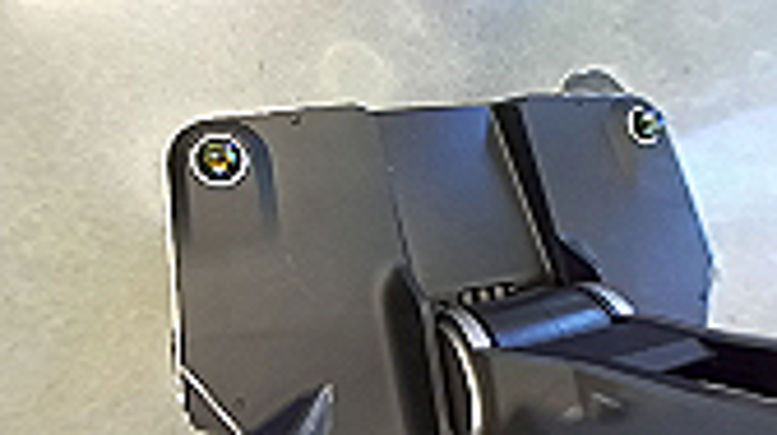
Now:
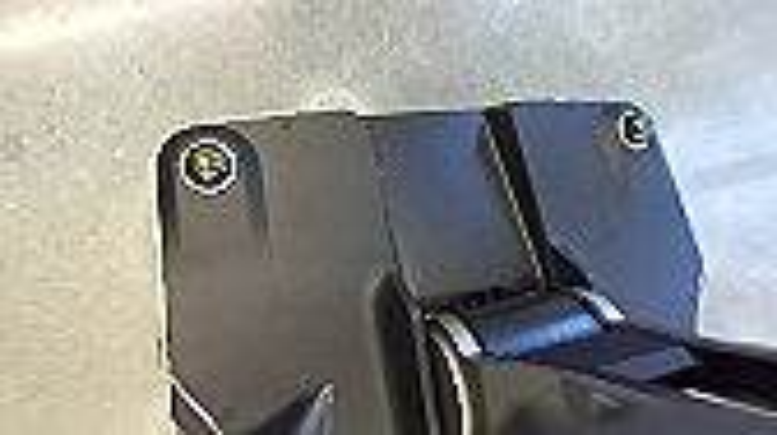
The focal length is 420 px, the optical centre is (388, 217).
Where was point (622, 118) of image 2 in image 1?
[631, 113]
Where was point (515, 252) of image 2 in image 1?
[524, 247]
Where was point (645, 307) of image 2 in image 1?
[655, 302]
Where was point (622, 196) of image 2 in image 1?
[631, 191]
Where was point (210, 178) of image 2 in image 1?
[220, 171]
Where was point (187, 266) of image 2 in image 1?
[199, 258]
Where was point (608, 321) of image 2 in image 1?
[618, 315]
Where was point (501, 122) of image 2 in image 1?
[510, 118]
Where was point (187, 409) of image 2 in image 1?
[200, 400]
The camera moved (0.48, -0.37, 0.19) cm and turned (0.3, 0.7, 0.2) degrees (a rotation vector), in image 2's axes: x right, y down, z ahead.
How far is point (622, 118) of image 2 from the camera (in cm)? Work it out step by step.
Same point in image 1: (631, 113)
Lens distortion: small
With the camera's turn undone = (631, 113) rotated by (-0.3, -0.7, -0.2) degrees = (624, 115)
Disparity in y = 115 − 118 = -3 px, too small to triangulate
Depth ≈ 56.9 cm
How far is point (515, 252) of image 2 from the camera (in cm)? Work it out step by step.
Same point in image 1: (524, 247)
Lens distortion: small
With the camera's turn undone = (524, 247) rotated by (-0.3, -0.7, -0.2) degrees = (519, 249)
Disparity in x = 519 − 515 = 4 px, too small to triangulate
Depth ≈ 51.8 cm
